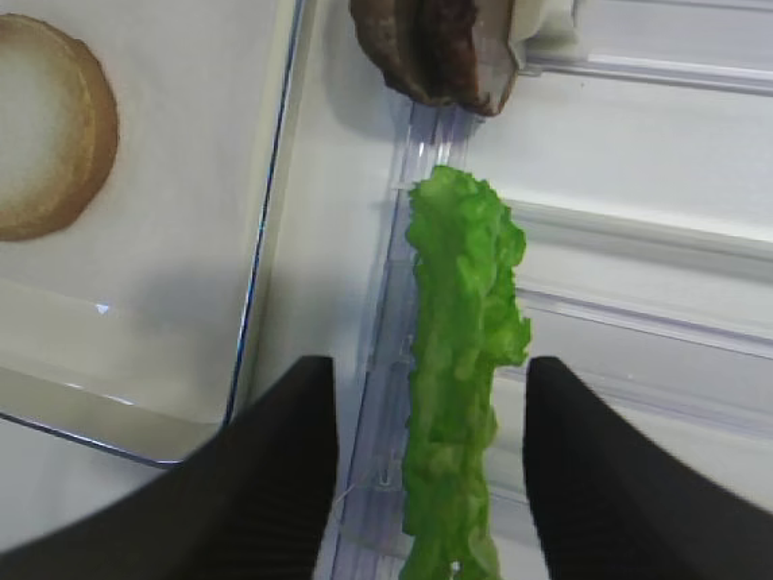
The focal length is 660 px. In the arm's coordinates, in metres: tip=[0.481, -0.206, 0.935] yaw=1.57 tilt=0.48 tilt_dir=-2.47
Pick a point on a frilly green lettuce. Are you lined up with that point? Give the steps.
Frilly green lettuce: at (466, 358)
Where the gripper would land: (466, 367)
Gap right in the picture ≈ 0.000 m
Gap up in the picture ≈ 0.002 m
Picture right, in the arm's axes = (cos(yaw), sin(yaw)) = (cos(1.57), sin(1.57)) = (0.001, 1.000)
Picture up, in the arm's axes = (-sin(yaw), cos(yaw)) = (-1.000, 0.001)
Move = gap right · picture right + gap up · picture up = 0.000 · (0.001, 1.000) + 0.002 · (-1.000, 0.001) = (-0.002, 0.000) m
New position = tip + move = (0.481, -0.206) + (-0.002, 0.000) = (0.479, -0.206) m
Distance to move = √((-0.002)² + 0.000²) = 0.002 m
Lined up (within 0.02 m)? 0.002 < 0.02, so yes
